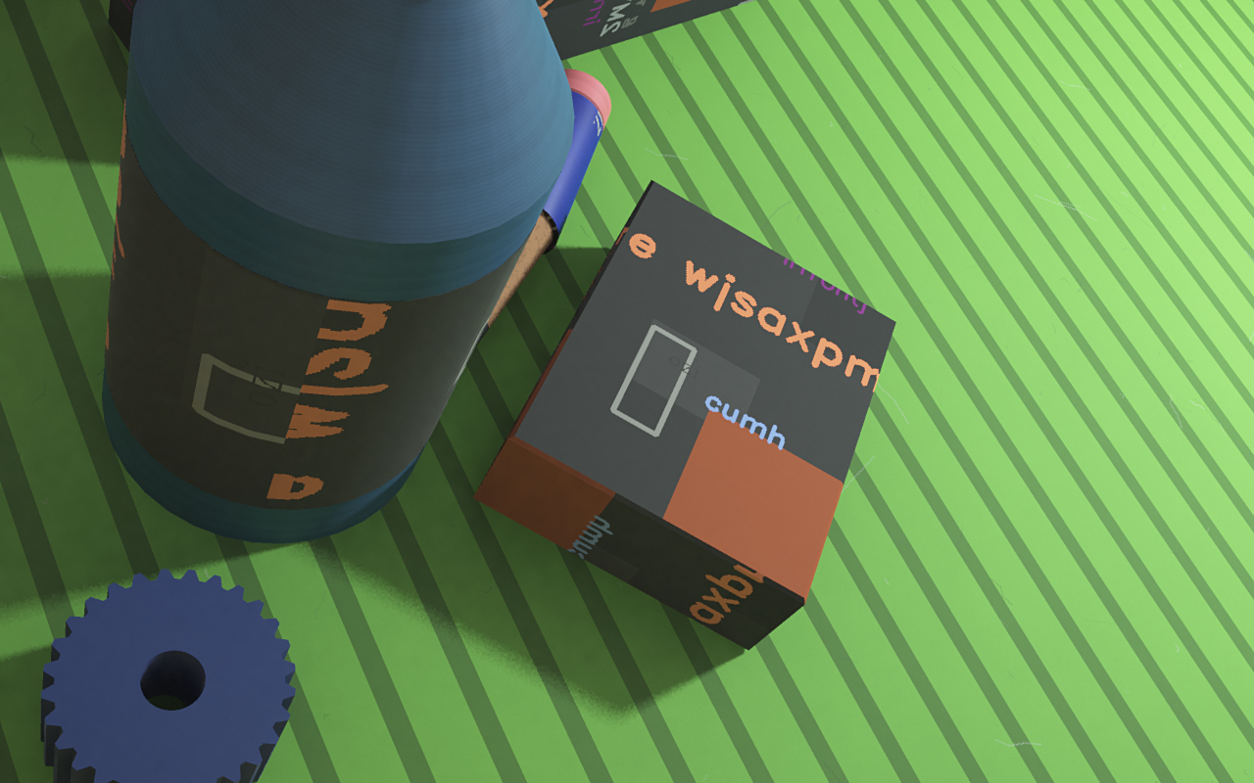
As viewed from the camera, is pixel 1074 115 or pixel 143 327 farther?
pixel 1074 115

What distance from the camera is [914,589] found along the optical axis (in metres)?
0.298

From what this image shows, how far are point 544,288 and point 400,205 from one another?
133 mm

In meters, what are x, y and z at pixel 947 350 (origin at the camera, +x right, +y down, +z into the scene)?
(0.085, -0.011, 0.343)

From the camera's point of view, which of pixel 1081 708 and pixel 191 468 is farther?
pixel 1081 708

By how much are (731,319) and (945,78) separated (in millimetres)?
167

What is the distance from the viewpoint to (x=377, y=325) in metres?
0.190

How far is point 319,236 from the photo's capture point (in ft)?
0.560

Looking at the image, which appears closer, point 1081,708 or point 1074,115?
point 1081,708

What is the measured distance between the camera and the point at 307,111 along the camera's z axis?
164 mm

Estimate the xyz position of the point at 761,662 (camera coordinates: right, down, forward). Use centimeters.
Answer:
(2.8, 5.7, 27.3)

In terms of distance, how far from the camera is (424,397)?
0.220 metres

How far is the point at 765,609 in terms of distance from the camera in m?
0.259

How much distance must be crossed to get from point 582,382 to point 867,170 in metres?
0.147

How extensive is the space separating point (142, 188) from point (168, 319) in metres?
0.023

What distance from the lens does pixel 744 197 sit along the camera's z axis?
0.345 m

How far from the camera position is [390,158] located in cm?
16.8

